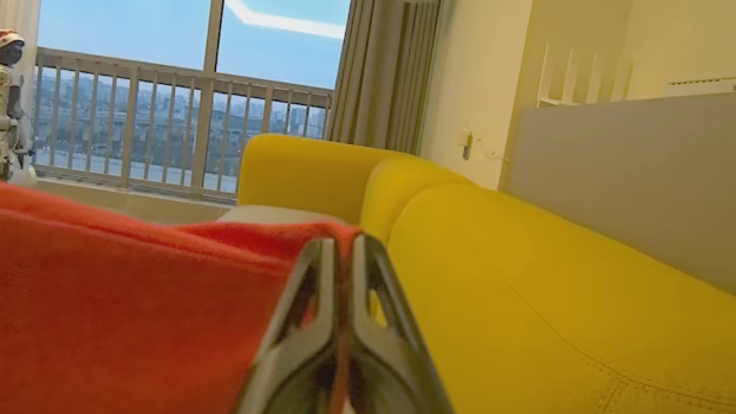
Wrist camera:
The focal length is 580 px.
<question>what depth is pixel (468, 4) at
Answer in centimetres. No need to be exact.</question>
<answer>264 cm</answer>
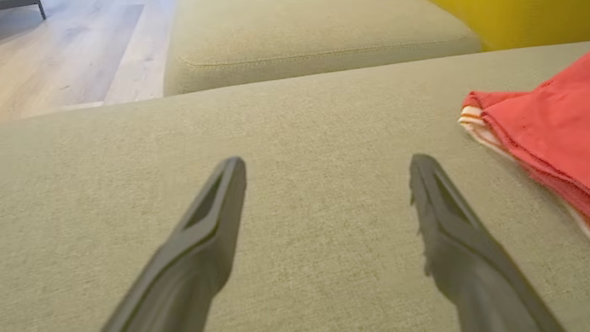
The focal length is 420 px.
<question>what depth is pixel (21, 203) at
Answer in centimetres. No need to be exact.</question>
<answer>32 cm</answer>
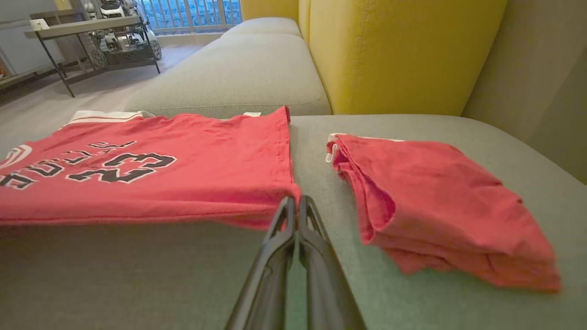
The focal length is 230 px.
<question>what depth is the black-framed table at pixel (87, 27) at
Answer in centimetres. No need to be exact.</question>
<answer>149 cm</answer>
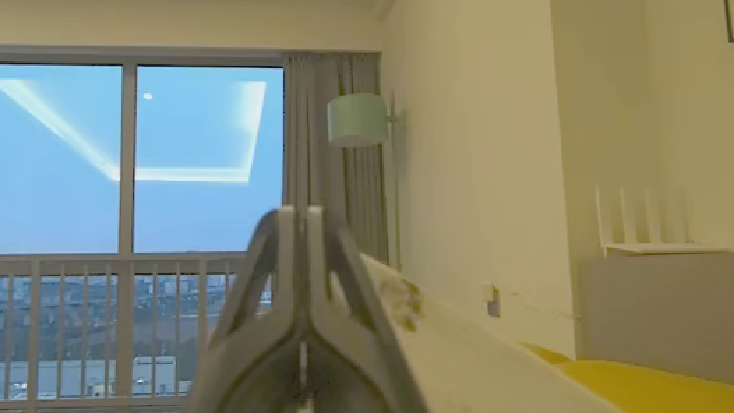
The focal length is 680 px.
<question>what depth is pixel (667, 329) at
Answer in centimetres. No need to be exact.</question>
<answer>144 cm</answer>
